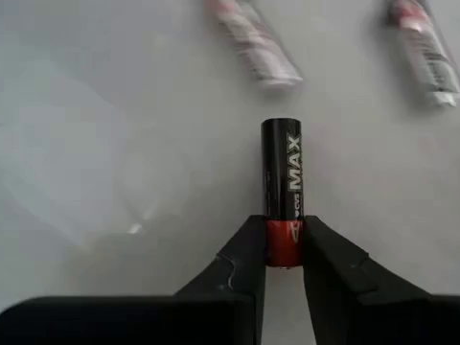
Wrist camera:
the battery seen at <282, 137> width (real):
1.2 cm
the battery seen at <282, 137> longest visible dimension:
4.7 cm
